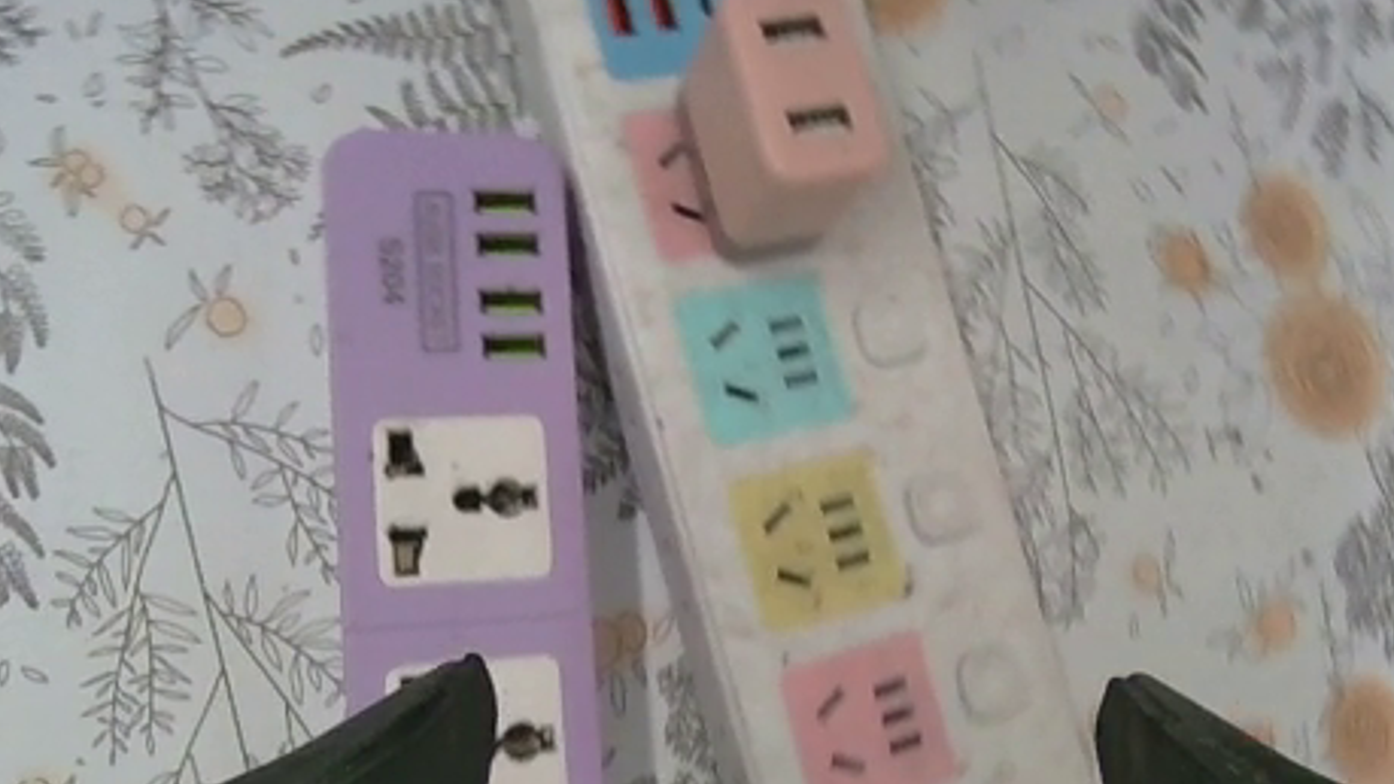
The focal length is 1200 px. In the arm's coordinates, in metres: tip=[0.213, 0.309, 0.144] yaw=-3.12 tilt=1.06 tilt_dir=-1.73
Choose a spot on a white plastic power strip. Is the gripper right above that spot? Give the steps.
White plastic power strip: pixel (885, 700)
Spot straight below the gripper: (628, 716)
Error right in the image ≈ 0.051 m
Error up in the image ≈ 0.003 m
Image right, in the arm's axes = (cos(yaw), sin(yaw)) = (cos(-3.12), sin(-3.12)) = (-1.000, -0.022)
Image up, in the arm's axes = (-sin(yaw), cos(yaw)) = (0.022, -1.000)
Move = error right × image right + error up × image up = 0.051 × (-1.000, -0.022) + 0.003 × (0.022, -1.000) = (-0.051, -0.004) m
New position = tip + move = (0.213, 0.309) + (-0.051, -0.004) = (0.162, 0.305) m
Distance to move = √((-0.051)² + (-0.004)²) = 0.051 m
Lined up (within 0.02 m)? 0.051 ≥ 0.02, so no
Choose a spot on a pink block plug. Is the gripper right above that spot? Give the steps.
Pink block plug: pixel (779, 98)
Spot straight below the gripper: (628, 716)
Error right in the image ≈ 0.012 m
Error up in the image ≈ 0.112 m
Image right, in the arm's axes = (cos(yaw), sin(yaw)) = (cos(-3.12), sin(-3.12)) = (-1.000, -0.022)
Image up, in the arm's axes = (-sin(yaw), cos(yaw)) = (0.022, -1.000)
Move = error right × image right + error up × image up = 0.012 × (-1.000, -0.022) + 0.112 × (0.022, -1.000) = (-0.010, -0.112) m
New position = tip + move = (0.213, 0.309) + (-0.010, -0.112) = (0.203, 0.197) m
Distance to move = √((-0.010)² + (-0.112)²) = 0.112 m
Lined up (within 0.02 m)? 0.112 ≥ 0.02, so no
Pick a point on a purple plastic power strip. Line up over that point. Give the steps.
Purple plastic power strip: pixel (447, 226)
Spot straight below the gripper: (628, 716)
Error right in the image ≈ -0.045 m
Error up in the image ≈ 0.099 m
Image right, in the arm's axes = (cos(yaw), sin(yaw)) = (cos(-3.12), sin(-3.12)) = (-1.000, -0.022)
Image up, in the arm's axes = (-sin(yaw), cos(yaw)) = (0.022, -1.000)
Move = error right × image right + error up × image up = -0.045 × (-1.000, -0.022) + 0.099 × (0.022, -1.000) = (0.047, -0.098) m
New position = tip + move = (0.213, 0.309) + (0.047, -0.098) = (0.260, 0.211) m
Distance to move = √(0.047² + (-0.098)²) = 0.109 m
Lined up before the move (within 0.02 m)? 0.109 ≥ 0.02, so no
